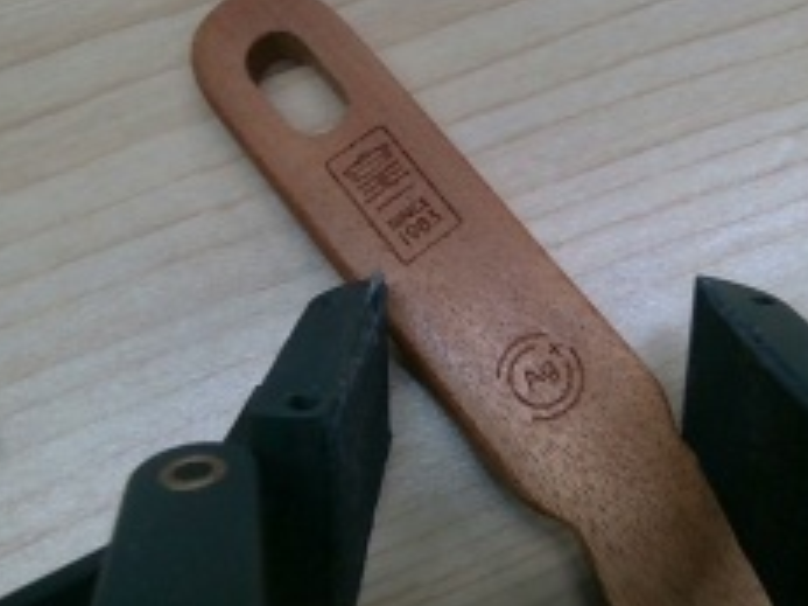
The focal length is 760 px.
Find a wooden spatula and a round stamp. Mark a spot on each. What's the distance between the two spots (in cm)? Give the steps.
Wooden spatula: pixel (491, 352), depth ≈ 10.5 cm
Round stamp: pixel (543, 373), depth ≈ 10.4 cm
Difference across the image ≈ 0.8 cm
Depth difference = 10.5 - 10.4 = 0.1 cm
Straight-line distance = sqrt(difference across the image^2 + depth difference^2) = sqrt(0.8^2 + 0.1^2) = 0.8 cm
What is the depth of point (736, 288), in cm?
8.9
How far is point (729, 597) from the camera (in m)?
0.097
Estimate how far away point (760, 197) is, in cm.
12.1
